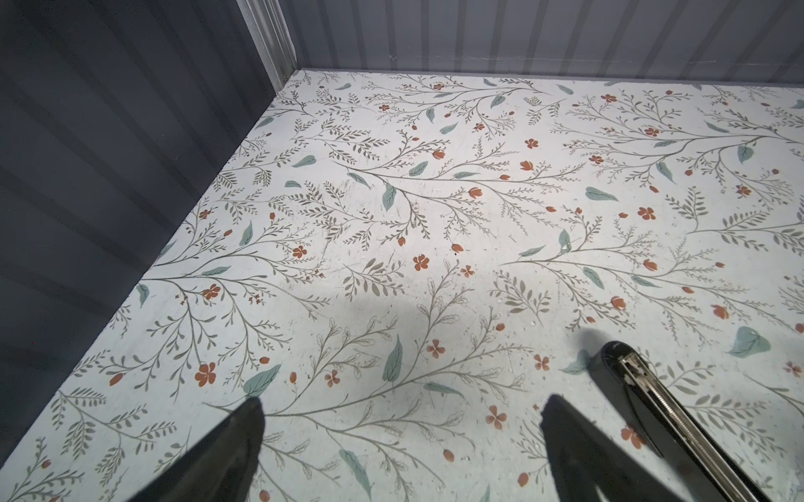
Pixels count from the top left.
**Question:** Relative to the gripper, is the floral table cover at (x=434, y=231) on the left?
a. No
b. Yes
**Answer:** a

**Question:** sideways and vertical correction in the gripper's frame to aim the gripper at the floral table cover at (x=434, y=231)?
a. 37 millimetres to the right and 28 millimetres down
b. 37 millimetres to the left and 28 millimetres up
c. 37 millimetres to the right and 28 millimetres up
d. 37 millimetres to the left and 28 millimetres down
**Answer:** a

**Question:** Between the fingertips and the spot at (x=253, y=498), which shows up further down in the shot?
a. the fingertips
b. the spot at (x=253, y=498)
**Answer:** b

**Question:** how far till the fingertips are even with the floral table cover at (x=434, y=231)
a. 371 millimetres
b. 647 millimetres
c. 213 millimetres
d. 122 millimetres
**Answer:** c

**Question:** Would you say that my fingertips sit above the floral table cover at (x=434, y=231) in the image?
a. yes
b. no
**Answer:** b

